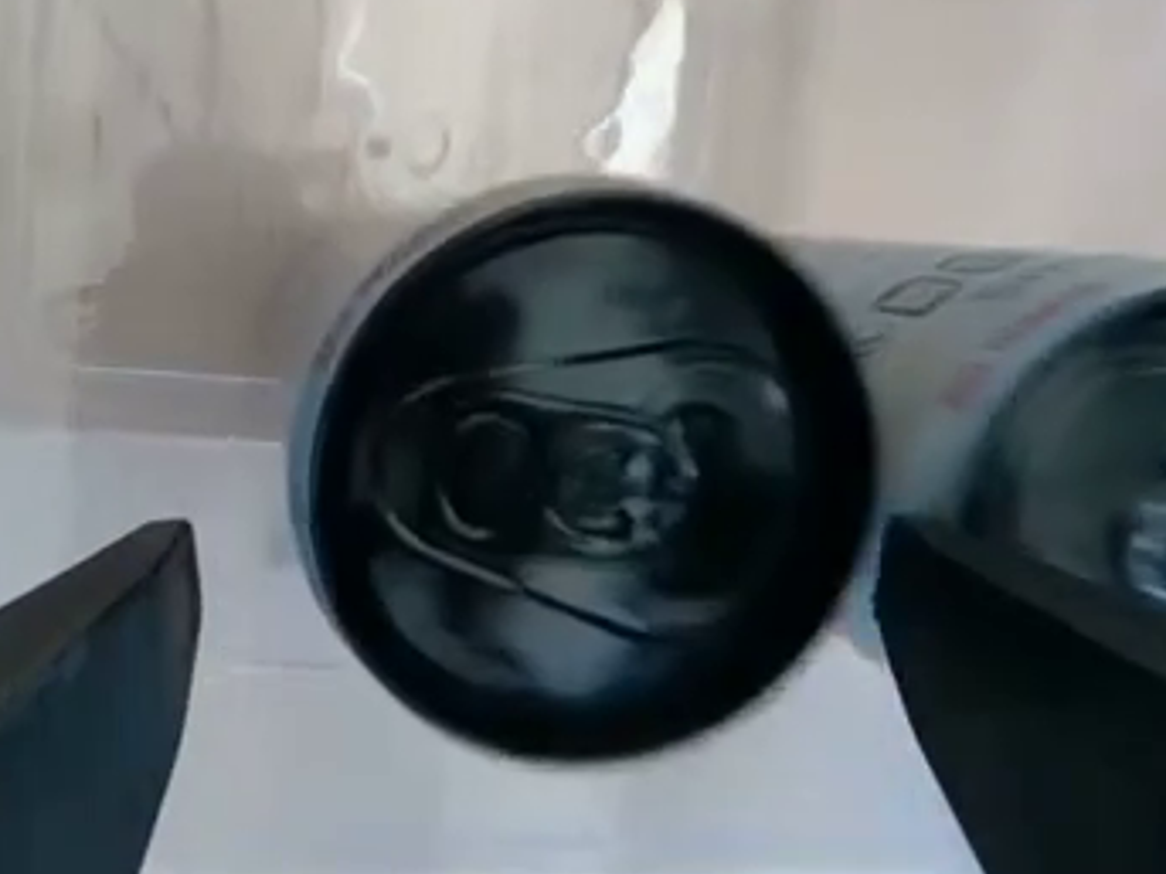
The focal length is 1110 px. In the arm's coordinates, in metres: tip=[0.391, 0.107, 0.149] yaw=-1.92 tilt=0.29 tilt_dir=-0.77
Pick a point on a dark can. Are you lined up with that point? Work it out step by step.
Dark can: pixel (583, 471)
Where the gripper would land: (544, 588)
Error right in the picture ≈ 0.003 m
Error up in the picture ≈ 0.013 m
Picture right, in the arm's axes = (cos(yaw), sin(yaw)) = (cos(-1.92), sin(-1.92)) = (-0.342, -0.940)
Picture up, in the arm's axes = (-sin(yaw), cos(yaw)) = (0.940, -0.342)
Move = error right × picture right + error up × picture up = 0.003 × (-0.342, -0.940) + 0.013 × (0.940, -0.342) = (0.011, -0.007) m
Goal = tip + move = (0.391, 0.107) + (0.011, -0.007) = (0.402, 0.100) m
Length of the move = √(0.011² + (-0.007)²) = 0.013 m
Lined up (within 0.02 m)? 0.013 < 0.02, so yes
